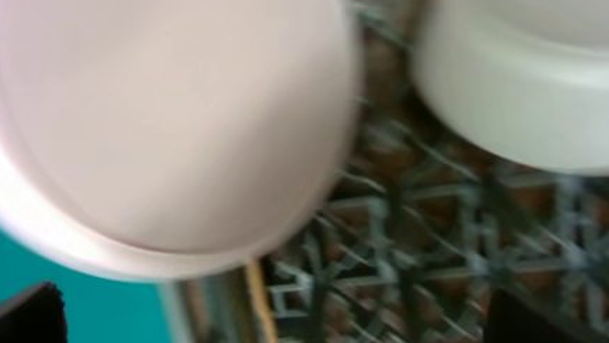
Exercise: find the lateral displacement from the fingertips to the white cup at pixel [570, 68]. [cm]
right 9.8 centimeters

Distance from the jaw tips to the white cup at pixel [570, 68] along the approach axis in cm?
7.7 centimeters

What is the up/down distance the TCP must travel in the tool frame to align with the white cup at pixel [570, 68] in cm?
up 3.1 centimeters

